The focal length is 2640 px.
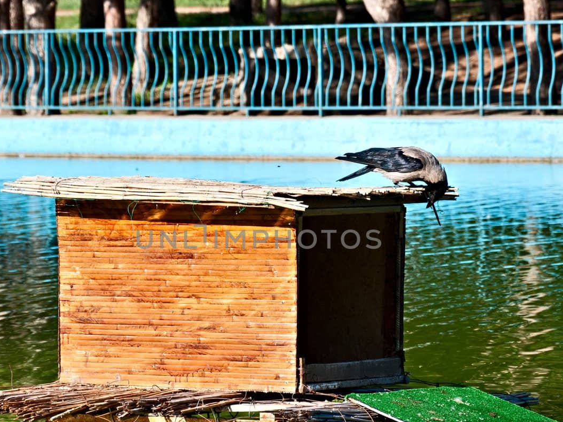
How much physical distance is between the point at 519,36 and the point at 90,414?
53.5 metres

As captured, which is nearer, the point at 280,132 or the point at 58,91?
the point at 280,132

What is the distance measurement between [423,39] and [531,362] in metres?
54.0

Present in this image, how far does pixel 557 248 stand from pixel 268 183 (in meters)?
8.72

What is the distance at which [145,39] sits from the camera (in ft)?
139

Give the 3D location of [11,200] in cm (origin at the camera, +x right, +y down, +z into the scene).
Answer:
(-318, -13, 3110)

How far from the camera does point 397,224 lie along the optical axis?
1264cm

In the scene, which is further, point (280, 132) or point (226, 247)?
point (280, 132)

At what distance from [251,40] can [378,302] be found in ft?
85.5

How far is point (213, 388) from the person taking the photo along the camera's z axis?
38.0 ft

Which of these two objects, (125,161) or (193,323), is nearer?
(193,323)

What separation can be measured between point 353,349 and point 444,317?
4.52 meters

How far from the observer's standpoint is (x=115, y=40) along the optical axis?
4310cm

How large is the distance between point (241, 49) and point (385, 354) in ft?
87.9

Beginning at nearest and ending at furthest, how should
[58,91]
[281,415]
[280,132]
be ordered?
1. [281,415]
2. [280,132]
3. [58,91]

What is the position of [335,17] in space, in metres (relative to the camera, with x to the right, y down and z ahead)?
(1.62, -5.86, 79.77)

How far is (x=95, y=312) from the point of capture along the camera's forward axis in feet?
38.9

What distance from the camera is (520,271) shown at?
2050 centimetres

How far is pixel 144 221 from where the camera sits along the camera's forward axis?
1172 cm

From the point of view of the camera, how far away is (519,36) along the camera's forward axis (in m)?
64.4

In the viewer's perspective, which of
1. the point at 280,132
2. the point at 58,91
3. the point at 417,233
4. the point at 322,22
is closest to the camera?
the point at 417,233

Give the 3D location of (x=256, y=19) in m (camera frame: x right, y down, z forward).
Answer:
(-0.71, -5.46, 75.12)

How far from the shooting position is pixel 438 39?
34983mm
